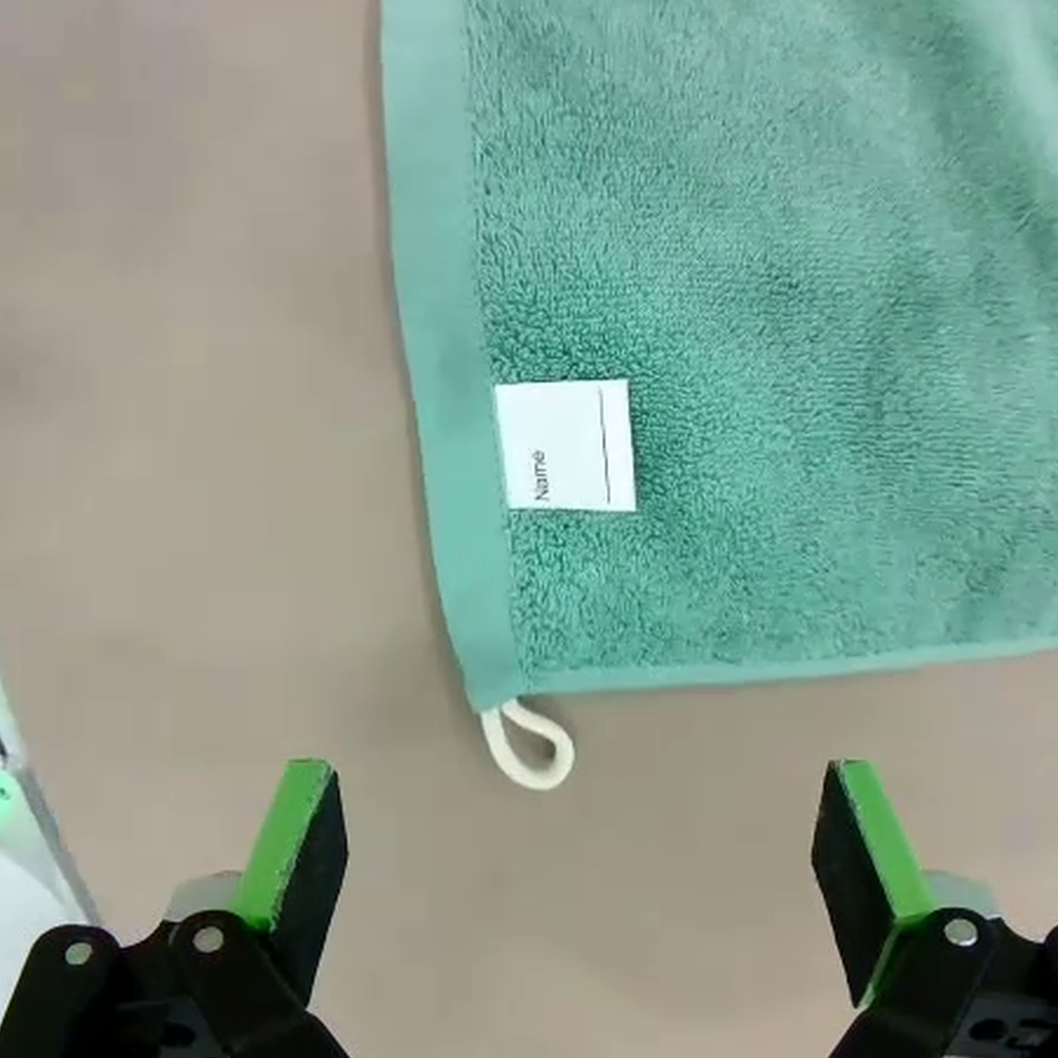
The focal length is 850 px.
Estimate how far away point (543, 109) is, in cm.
16.5
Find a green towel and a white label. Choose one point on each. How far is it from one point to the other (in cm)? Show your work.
Green towel: pixel (852, 270), depth: about 18.3 cm
White label: pixel (564, 442), depth: about 19.8 cm
Offset across the image: about 7.8 cm
Depth offset = 19.8 - 18.3 = 1.5 cm
Straight-line distance = sqrt(offset across the image^2 + depth offset^2) = sqrt(7.8^2 + 1.5^2) = 7.9 cm
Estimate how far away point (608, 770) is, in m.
0.24
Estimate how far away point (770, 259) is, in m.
0.18
